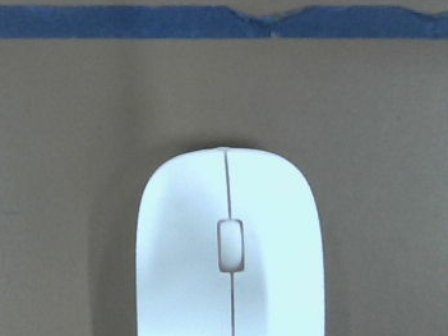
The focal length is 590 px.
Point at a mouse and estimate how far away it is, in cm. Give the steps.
Position in the image: (230, 263)
Edges: (137, 311), (323, 307)
Span in pixels = √((323 − 137)² + (311 − 307)²) = 186 px
Actual span ≈ 5.7 cm
Distance from the camera = focal length × actual span / span in pixels = 590 × 5.7 / 186 = 18.1 cm
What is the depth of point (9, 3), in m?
0.18
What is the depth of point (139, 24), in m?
0.18
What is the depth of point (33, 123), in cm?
18.8
